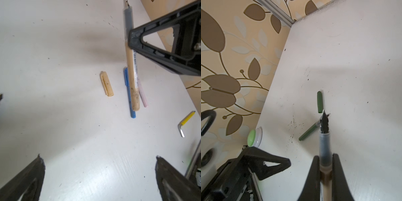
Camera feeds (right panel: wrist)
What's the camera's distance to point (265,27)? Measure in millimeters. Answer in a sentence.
The distance between the lens and point (265,27) is 664 millimeters.
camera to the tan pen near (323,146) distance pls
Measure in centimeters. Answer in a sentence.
In camera coordinates, the tan pen near (323,146) has a depth of 8.5 centimeters.
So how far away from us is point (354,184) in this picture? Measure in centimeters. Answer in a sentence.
The range from the camera to point (354,184) is 19.0 centimeters.
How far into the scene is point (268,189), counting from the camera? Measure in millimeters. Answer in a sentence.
Point (268,189) has a depth from the camera of 418 millimeters.
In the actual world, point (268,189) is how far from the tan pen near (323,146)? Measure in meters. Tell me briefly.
Straight-line distance, point (268,189) to the tan pen near (323,146): 0.432 meters.
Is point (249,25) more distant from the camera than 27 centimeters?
Yes
